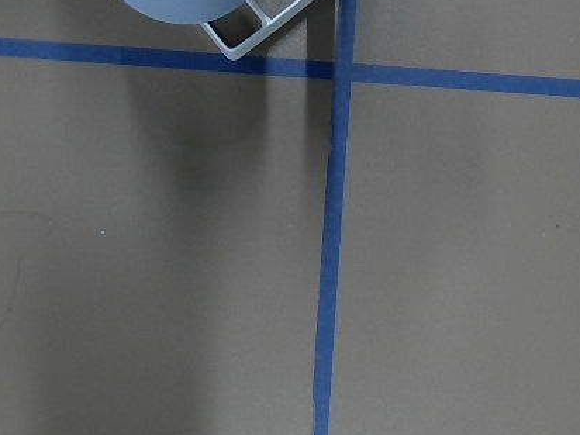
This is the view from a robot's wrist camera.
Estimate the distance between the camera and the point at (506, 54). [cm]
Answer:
Somewhere near 37.0 cm.
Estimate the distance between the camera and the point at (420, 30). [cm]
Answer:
Somewhere near 37.0 cm.
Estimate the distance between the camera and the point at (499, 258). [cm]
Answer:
Somewhere near 36.2 cm.
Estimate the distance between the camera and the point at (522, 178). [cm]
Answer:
Somewhere near 36.5 cm.
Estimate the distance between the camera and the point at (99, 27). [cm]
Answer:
Somewhere near 36.8 cm.
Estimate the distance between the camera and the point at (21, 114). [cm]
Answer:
Somewhere near 36.4 cm.
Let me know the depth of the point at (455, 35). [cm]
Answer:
I'd estimate 37.0 cm.
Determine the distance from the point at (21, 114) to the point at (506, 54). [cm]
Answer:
Roughly 27.1 cm in a straight line.
